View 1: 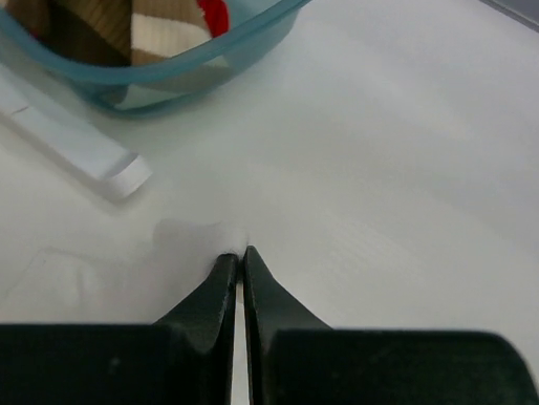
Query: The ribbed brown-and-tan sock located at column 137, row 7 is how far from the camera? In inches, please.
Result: approx. 10.3 in
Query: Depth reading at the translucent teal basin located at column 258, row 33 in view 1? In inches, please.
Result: approx. 9.9 in
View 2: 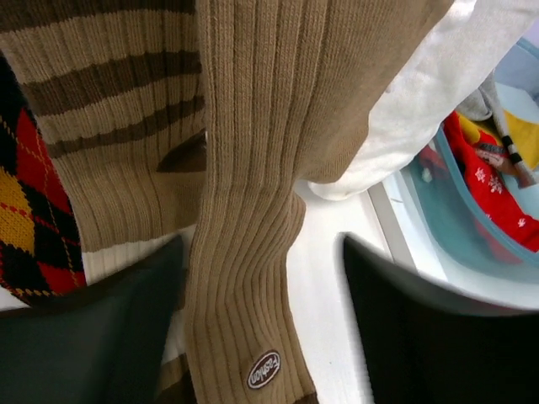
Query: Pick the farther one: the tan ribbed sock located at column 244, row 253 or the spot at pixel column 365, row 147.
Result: the spot at pixel column 365, row 147
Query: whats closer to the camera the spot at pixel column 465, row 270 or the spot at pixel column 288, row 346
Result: the spot at pixel column 288, row 346
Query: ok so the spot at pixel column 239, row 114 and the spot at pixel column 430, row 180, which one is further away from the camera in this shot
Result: the spot at pixel column 430, row 180
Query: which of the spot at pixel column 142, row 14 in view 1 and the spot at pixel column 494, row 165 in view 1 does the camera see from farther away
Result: the spot at pixel column 494, row 165 in view 1
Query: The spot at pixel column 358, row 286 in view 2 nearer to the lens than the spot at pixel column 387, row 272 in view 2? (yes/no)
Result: no
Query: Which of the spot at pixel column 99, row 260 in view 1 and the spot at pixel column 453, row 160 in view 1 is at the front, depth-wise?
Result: the spot at pixel column 99, row 260 in view 1
